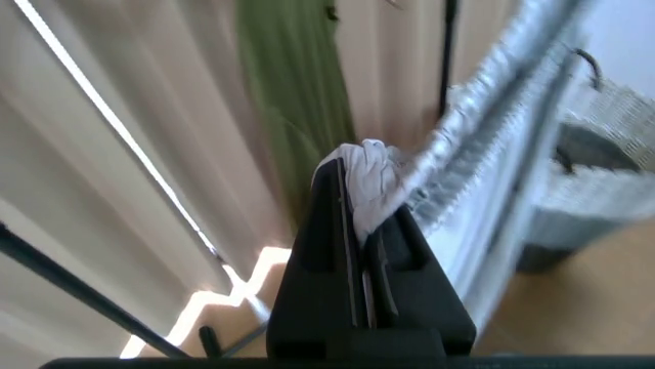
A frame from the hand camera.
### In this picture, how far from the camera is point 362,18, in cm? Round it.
72 cm

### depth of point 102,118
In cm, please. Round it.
55 cm

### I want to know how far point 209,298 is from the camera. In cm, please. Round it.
95 cm

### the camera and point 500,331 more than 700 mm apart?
yes

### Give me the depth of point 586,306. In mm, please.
906 mm

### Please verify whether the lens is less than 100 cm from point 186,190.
yes

